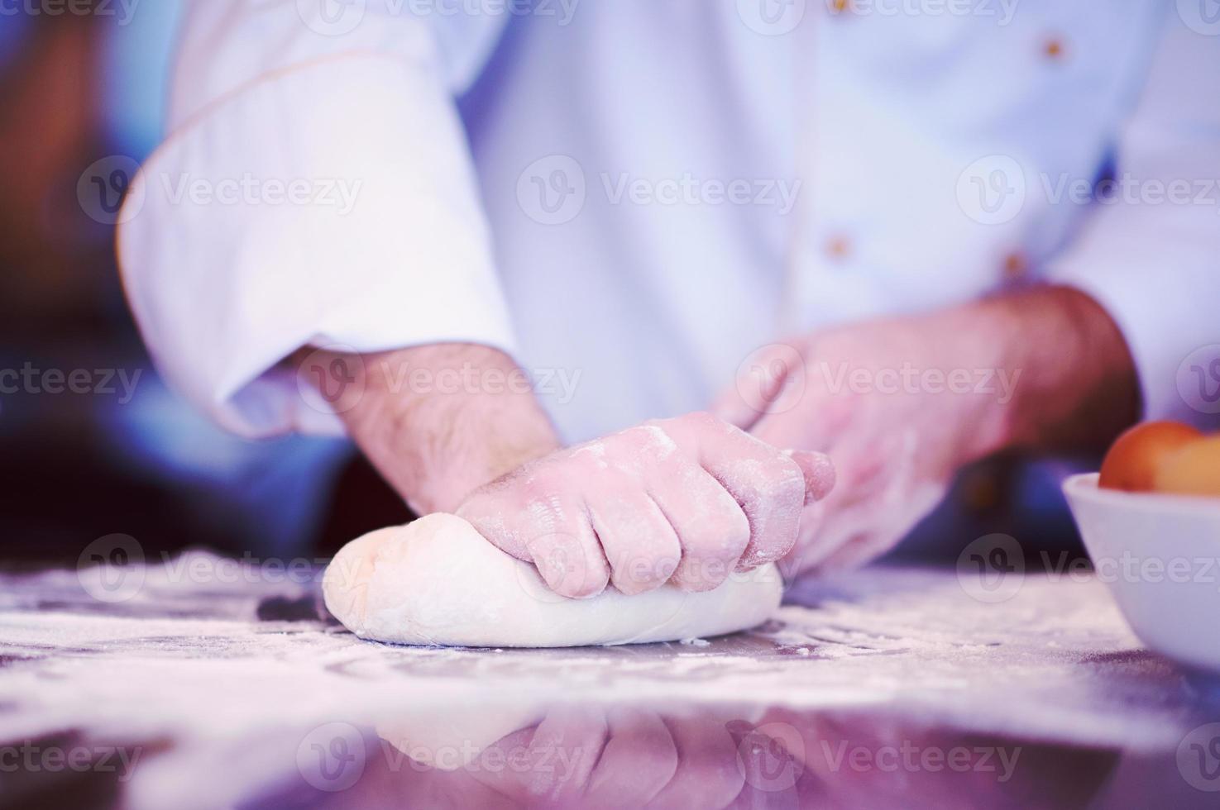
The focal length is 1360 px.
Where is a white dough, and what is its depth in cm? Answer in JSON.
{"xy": [513, 597], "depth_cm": 41.6}
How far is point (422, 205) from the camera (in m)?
0.549
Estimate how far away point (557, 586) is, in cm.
41.0
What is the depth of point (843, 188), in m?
0.622
